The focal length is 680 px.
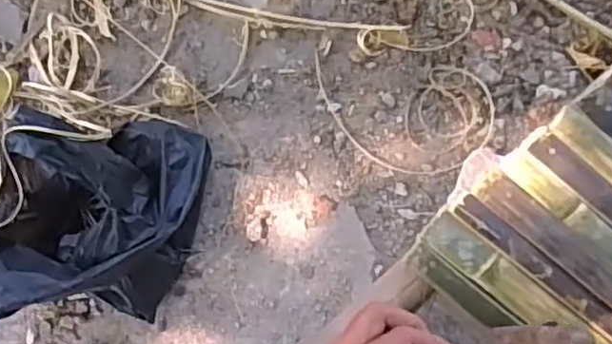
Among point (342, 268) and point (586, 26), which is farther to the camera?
point (586, 26)

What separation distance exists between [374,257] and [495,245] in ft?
0.356

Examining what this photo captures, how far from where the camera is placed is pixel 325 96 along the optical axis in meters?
0.658

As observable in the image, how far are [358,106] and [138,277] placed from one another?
264 millimetres

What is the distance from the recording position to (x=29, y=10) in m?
0.633

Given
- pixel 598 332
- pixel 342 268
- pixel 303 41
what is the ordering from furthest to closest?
1. pixel 303 41
2. pixel 342 268
3. pixel 598 332

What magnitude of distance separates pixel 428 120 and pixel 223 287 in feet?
0.826

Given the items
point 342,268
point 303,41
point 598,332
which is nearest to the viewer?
point 598,332

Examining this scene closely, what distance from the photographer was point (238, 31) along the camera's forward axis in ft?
2.185

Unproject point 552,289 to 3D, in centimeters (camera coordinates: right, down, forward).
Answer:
(18.7, 9.1, 55.2)

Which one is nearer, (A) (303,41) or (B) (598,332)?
(B) (598,332)

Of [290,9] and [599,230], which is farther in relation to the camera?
[290,9]

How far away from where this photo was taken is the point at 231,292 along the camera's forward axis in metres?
0.599

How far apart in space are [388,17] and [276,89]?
0.457 ft

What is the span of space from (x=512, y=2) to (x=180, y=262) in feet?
1.370

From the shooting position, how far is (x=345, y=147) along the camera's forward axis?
645 millimetres

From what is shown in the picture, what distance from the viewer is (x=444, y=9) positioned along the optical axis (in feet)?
2.282

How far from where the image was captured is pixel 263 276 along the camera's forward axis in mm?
605

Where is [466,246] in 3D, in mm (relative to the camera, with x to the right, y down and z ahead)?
(124, 59, 554)

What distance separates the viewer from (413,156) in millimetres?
654

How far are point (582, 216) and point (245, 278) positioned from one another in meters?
0.279

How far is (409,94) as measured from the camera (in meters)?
0.670

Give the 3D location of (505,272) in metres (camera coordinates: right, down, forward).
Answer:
(0.153, 0.078, 0.551)
